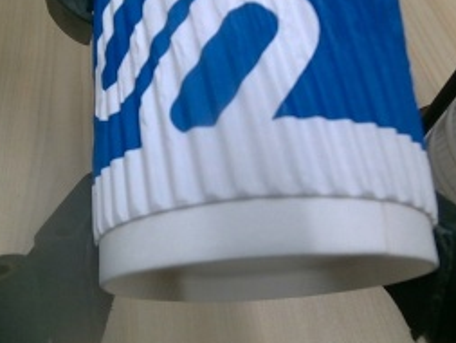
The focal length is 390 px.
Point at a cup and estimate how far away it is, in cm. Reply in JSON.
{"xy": [264, 190], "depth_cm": 5.4}
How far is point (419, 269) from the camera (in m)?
0.069
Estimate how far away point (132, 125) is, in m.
0.062
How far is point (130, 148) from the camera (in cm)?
6.2
